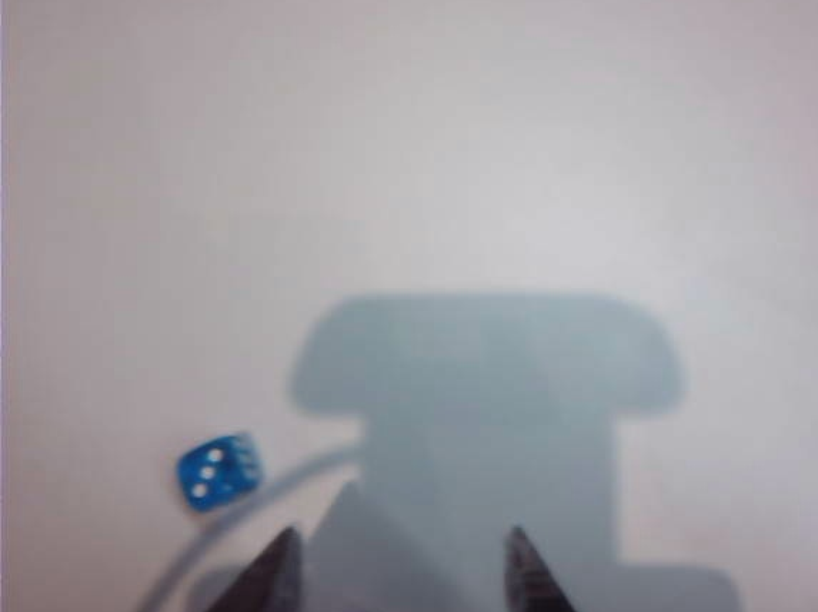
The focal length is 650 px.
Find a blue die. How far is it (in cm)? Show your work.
Position in the image: (220, 470)
Edges: (208, 442), (229, 500)
Apparent size = √((229 - 208)² + (500 - 442)²) = 62 px
Real size ≈ 1.2 cm
Depth = focal length · real size / apparent size = 650 · 1.2 / 62 = 12.6 cm
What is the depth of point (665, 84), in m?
0.168
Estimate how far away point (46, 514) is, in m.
0.138
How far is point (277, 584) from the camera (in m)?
0.080
